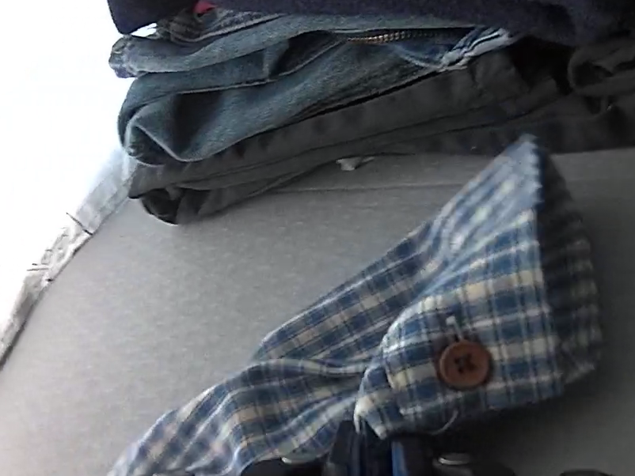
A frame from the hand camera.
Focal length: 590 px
1. Would you need to add to the brown button at (463,362)'s x-coordinate to reach the centre's x?
A. yes
B. no
B
2. Would swinging the camera left bring the brown button at (463,362) closer to the middle of the image?
A. yes
B. no
B
